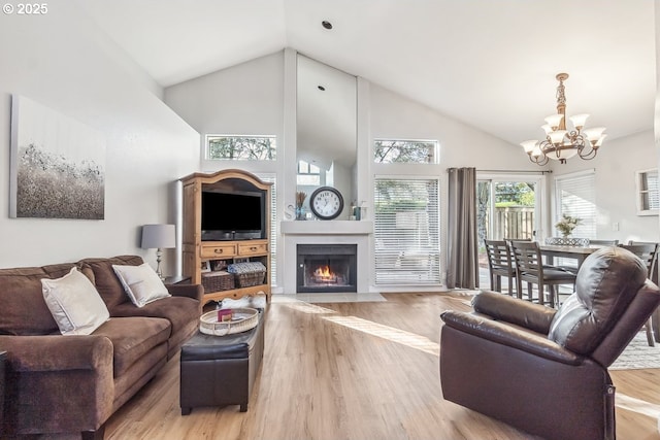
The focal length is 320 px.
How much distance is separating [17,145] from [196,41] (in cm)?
295

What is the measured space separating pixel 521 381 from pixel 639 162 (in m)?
4.46

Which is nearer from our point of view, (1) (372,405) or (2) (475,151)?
(1) (372,405)

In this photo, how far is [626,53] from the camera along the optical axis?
3256 mm

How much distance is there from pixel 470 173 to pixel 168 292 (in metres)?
4.97

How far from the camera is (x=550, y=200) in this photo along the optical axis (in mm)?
5828

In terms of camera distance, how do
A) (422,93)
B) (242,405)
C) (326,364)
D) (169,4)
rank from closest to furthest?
(242,405)
(326,364)
(169,4)
(422,93)

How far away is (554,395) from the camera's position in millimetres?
1604

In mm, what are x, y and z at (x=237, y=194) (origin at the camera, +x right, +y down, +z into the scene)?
(-1352, -378, 4699)

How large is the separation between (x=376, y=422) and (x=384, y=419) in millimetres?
56

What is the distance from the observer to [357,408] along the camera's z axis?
2.04 metres

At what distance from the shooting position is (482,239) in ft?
19.2

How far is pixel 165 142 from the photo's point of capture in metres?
4.21

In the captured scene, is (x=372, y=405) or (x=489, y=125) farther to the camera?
(x=489, y=125)

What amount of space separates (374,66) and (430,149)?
1.79m

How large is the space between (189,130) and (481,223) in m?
5.23

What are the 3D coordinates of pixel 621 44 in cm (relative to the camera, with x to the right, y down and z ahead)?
(288, -173, 317)

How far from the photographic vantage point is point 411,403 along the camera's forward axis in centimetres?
211

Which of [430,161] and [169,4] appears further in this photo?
[430,161]

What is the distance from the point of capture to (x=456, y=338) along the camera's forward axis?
1.93 metres

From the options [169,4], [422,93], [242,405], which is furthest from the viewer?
[422,93]

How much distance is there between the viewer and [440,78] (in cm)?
475

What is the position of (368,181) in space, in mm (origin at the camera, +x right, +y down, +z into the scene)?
(676, -667, 5605)
